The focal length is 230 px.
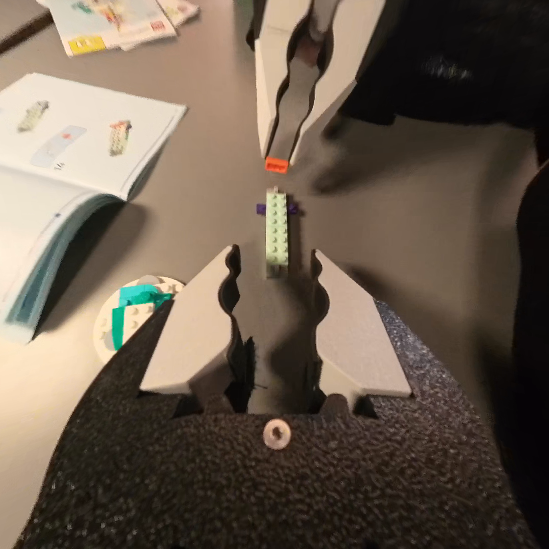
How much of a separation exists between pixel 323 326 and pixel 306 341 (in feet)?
0.258

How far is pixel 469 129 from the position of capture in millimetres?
254

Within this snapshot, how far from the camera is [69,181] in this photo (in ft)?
0.619

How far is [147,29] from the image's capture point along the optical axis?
11.23 inches

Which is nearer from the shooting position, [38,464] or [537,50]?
[38,464]

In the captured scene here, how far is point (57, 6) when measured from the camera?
29.5 centimetres

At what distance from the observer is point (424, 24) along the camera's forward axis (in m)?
0.208

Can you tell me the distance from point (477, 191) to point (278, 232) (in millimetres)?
200

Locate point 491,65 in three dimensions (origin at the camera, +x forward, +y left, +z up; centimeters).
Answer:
(22.1, -20.8, 20.0)

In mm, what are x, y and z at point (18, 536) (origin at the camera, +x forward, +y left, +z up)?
(110, 122, -125)

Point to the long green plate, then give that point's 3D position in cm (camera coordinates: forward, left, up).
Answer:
(276, 230), at (17.7, -0.2, 3.4)

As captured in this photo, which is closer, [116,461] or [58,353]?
[116,461]

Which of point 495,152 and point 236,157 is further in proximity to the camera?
point 495,152

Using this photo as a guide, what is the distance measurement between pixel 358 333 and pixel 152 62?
369mm

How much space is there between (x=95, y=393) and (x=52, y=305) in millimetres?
138

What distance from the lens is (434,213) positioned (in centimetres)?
20.5

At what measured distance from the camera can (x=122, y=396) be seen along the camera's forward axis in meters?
0.060

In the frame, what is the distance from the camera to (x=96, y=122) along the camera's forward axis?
22.1 centimetres
